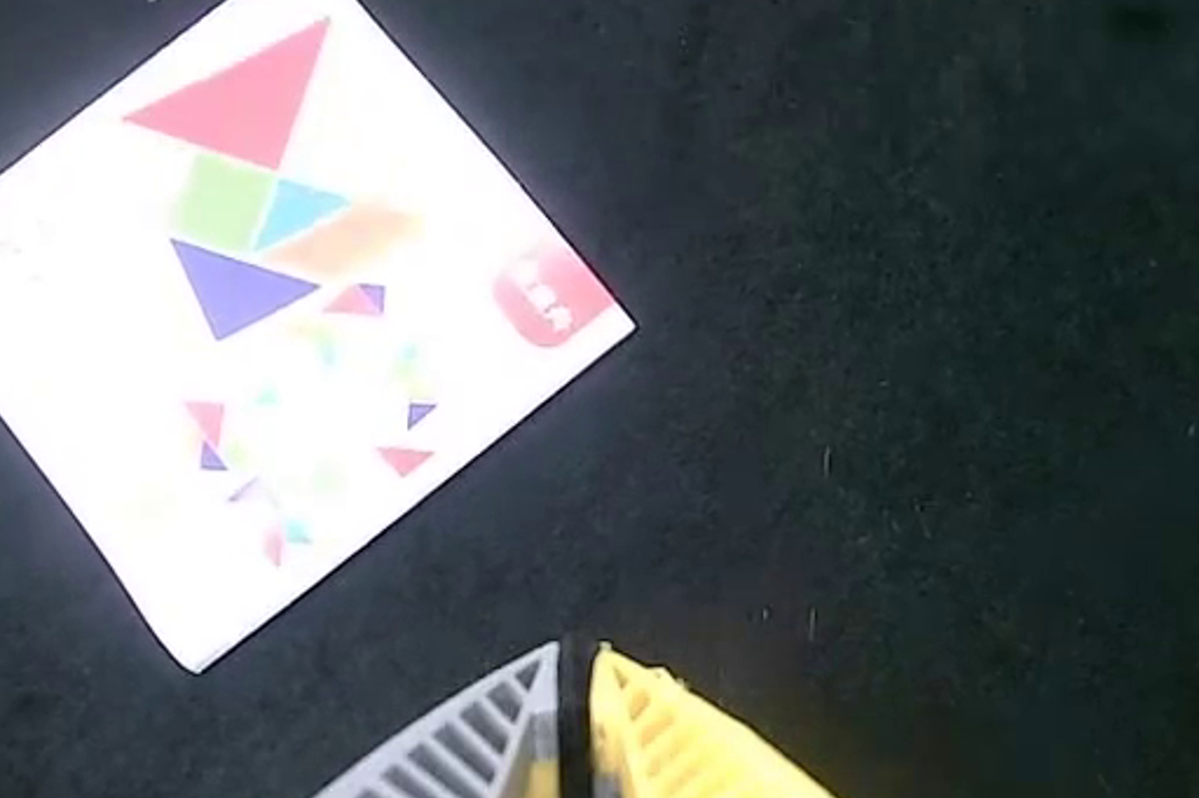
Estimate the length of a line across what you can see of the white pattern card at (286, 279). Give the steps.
Actual span ≈ 9.9 cm
Edge pixels: (44, 469), (472, 134)
Span in pixels = √((472 − 44)² + (469 − 134)²) = 544 px
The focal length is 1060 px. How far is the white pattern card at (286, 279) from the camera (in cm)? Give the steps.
Depth = focal length × actual span ÷ span in pixels = 1060 × 9.9 ÷ 544 = 19.3 cm
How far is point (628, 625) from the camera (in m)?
0.186
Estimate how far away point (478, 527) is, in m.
0.189
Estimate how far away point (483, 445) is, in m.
0.191
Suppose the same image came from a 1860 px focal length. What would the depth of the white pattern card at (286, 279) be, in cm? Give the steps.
Depth = focal length × actual span ÷ span in pixels = 1860 × 9.9 ÷ 544 = 33.8 cm
